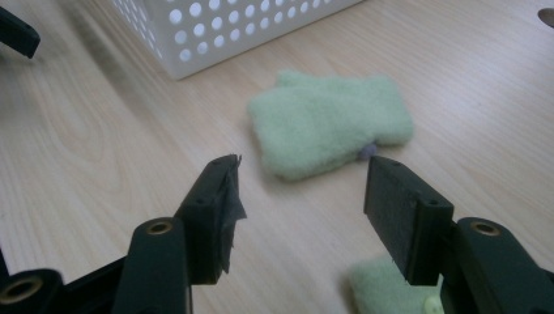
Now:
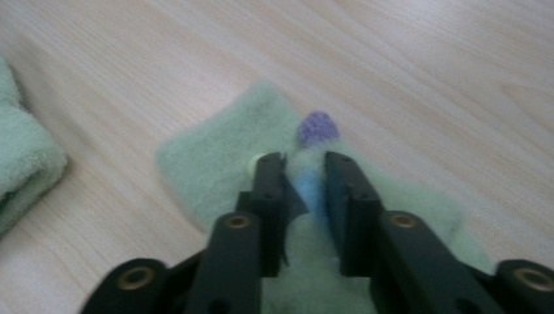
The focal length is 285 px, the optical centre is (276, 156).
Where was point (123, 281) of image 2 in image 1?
on the gripper
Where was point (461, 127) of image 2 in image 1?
out of view
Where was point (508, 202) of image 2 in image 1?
out of view
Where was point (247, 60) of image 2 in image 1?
hidden
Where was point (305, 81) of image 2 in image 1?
hidden
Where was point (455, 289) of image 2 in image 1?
on the gripper
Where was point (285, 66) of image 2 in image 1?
hidden
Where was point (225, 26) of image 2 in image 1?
hidden
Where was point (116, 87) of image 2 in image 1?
[290, 200]
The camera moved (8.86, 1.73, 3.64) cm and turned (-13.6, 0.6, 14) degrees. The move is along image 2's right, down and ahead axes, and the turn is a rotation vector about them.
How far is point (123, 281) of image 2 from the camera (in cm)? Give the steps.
In image 1: it moves with the camera, so can't triangulate
Depth ≈ 5.4 cm
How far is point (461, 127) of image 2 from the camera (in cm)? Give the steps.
In image 1: out of view, so can't triangulate
Depth ≈ 12.3 cm
